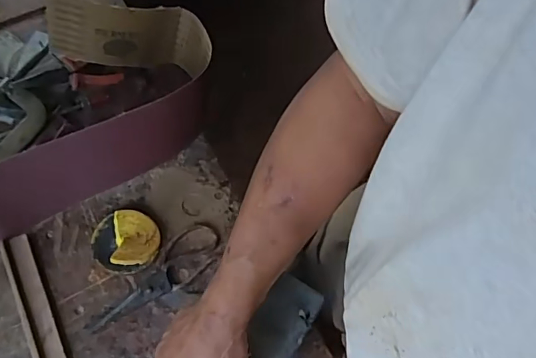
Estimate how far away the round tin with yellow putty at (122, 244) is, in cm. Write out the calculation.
Edge pixels: (91, 241), (161, 241)
Real span ≈ 9.5 cm
Span in pixels = 161 − 91 = 70 px
Focal length ≈ 470 px
Depth = focal length × real span / span in pixels = 470 × 9.5 / 70 = 63.8 cm
